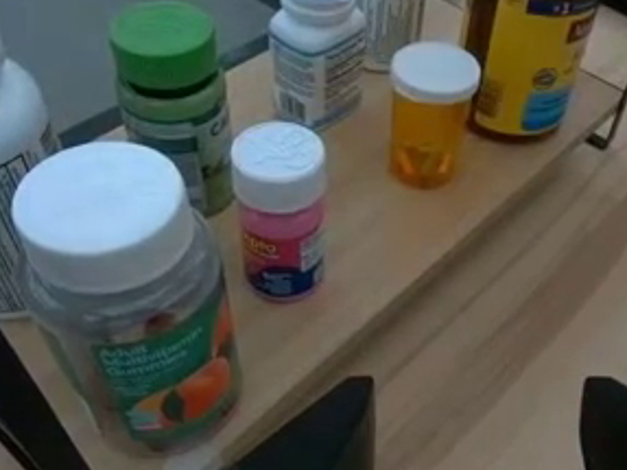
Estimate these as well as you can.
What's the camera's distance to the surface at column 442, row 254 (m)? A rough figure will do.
0.36

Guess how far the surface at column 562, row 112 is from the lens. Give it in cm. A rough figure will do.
41

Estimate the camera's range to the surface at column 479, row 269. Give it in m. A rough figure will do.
0.42

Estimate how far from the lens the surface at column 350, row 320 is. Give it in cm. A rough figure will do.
34

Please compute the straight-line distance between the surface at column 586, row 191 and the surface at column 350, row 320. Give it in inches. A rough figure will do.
9

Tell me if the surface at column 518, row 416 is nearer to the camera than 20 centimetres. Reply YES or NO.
NO.

